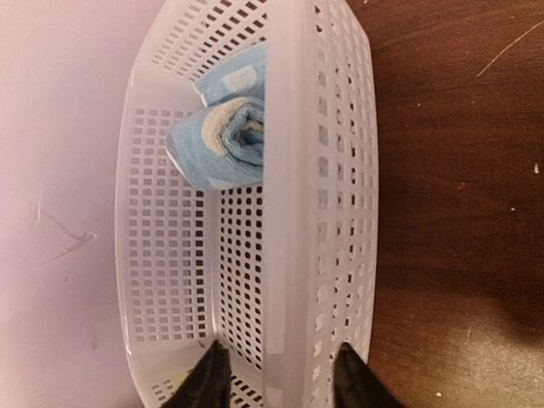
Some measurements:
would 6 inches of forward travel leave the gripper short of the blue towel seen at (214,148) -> No
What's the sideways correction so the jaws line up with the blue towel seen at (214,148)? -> Left: 3.8 centimeters
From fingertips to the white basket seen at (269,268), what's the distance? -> 4.4 centimeters
